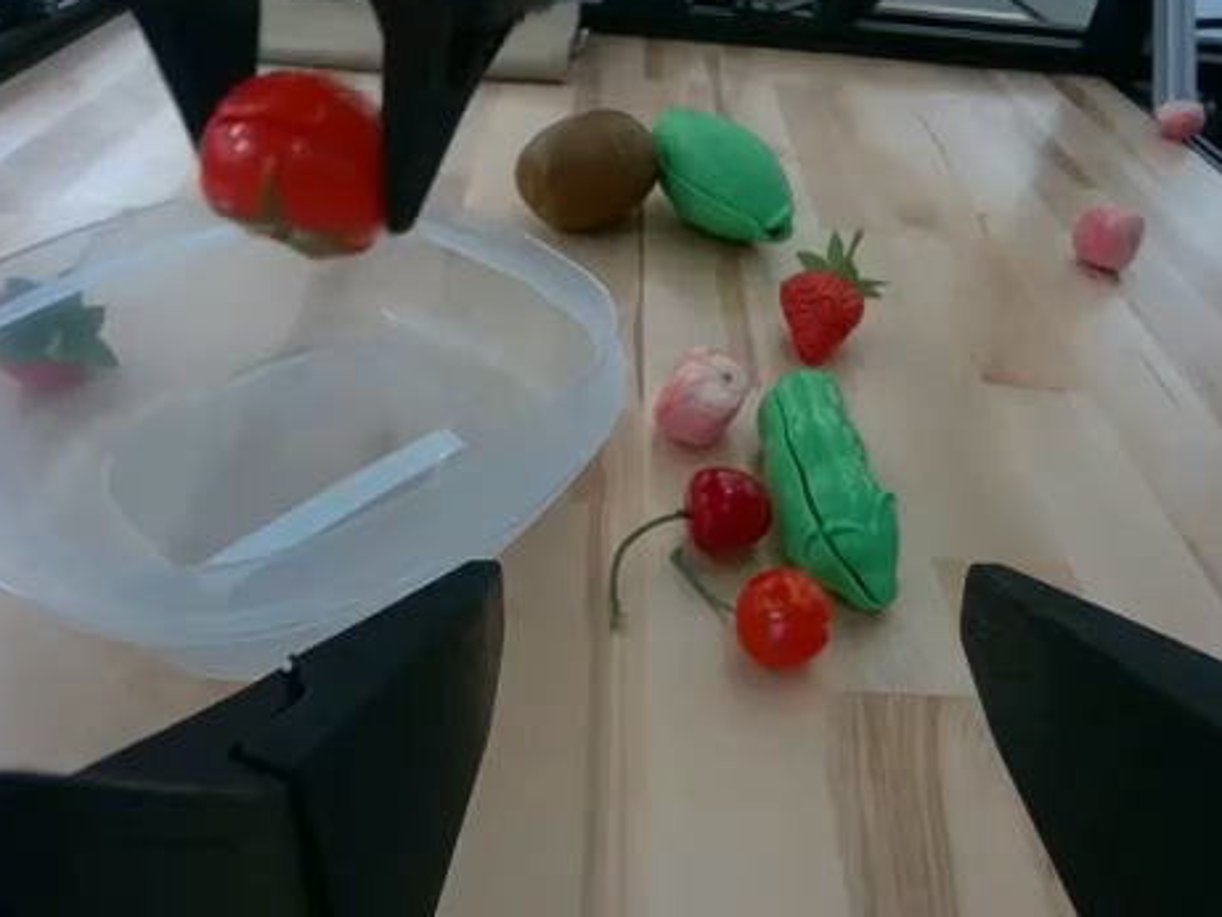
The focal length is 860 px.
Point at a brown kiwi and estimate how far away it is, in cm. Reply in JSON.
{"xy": [587, 168], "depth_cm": 35.7}
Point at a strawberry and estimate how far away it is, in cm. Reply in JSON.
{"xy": [825, 300], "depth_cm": 30.5}
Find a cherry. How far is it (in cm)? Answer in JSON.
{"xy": [727, 504], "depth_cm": 23.6}
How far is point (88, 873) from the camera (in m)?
0.039
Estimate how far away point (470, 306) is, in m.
0.311
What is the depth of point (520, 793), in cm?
18.4
